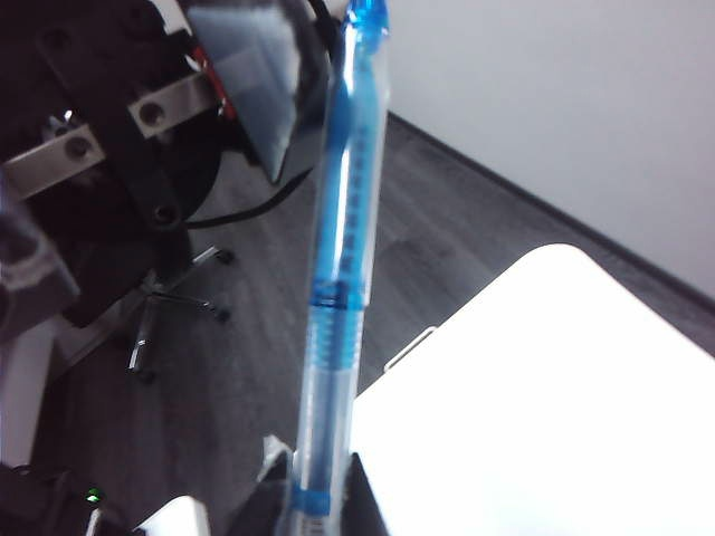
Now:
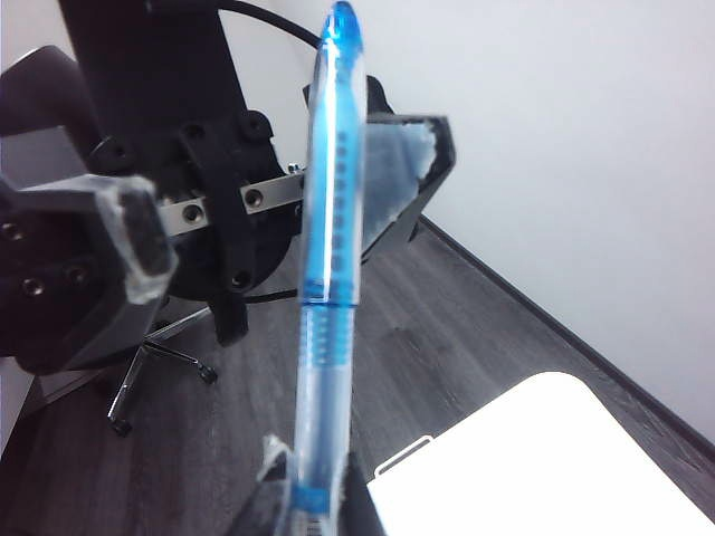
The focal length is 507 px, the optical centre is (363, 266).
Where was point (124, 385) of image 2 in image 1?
[140, 338]
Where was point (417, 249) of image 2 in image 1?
[407, 159]
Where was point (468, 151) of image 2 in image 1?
[444, 40]
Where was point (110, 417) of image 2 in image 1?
[132, 368]
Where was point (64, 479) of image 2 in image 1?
[102, 431]
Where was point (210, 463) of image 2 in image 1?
[237, 395]
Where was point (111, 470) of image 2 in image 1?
[144, 415]
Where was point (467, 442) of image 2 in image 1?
[469, 325]
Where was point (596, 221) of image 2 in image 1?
[583, 91]
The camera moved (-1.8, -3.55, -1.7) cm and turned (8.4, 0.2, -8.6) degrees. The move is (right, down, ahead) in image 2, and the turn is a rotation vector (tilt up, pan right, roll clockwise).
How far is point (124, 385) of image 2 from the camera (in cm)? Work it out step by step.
Same point in image 1: (140, 338)
Lens distortion: small
With the camera's turn undone = (140, 338) rotated by (-8.4, -0.2, 8.6) degrees = (118, 380)
Shift in x = 118 − 124 = -6 px, too small to triangulate
Estimated depth ≈ 242.5 cm
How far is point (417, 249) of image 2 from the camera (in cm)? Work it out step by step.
Same point in image 1: (407, 159)
Lens distortion: small
With the camera's turn undone = (407, 159) rotated by (-8.4, -0.2, 8.6) degrees = (414, 242)
Shift in y = 242 − 249 = -7 px, too small to triangulate
Estimated depth ≈ 238.9 cm
